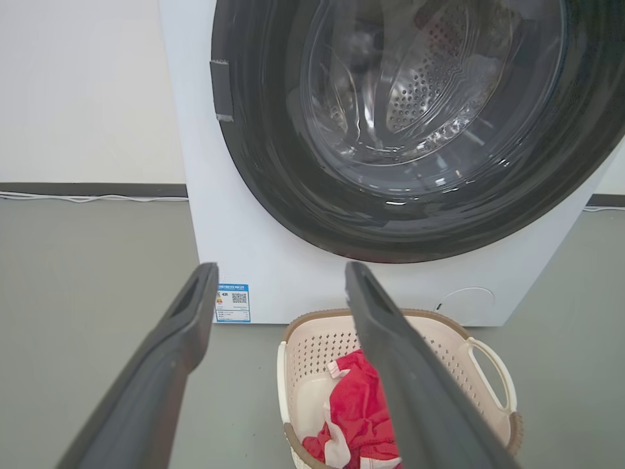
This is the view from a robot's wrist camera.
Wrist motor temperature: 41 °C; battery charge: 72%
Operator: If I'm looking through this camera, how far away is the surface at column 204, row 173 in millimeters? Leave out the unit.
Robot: 430
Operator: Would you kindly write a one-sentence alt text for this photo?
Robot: A gripper reaches toward a basket holding red and white fabric in front of a white front-loading washing machine.
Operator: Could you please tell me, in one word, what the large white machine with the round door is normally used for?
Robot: Washing
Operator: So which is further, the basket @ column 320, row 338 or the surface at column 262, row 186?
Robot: basket @ column 320, row 338
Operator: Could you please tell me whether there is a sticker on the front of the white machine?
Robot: Yes, there is a small blue and white sticker near its lower left corner.
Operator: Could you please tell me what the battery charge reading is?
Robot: 72%
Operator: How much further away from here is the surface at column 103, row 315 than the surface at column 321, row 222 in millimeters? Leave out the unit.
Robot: 194
